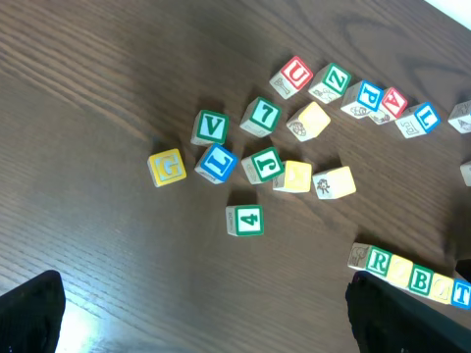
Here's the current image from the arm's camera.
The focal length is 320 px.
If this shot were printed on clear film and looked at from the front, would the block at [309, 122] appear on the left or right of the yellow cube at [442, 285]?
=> left
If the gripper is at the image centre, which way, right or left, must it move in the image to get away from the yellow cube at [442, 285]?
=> left
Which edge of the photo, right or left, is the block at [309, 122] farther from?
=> left
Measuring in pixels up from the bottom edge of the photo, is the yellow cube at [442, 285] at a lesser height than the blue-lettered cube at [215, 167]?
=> yes
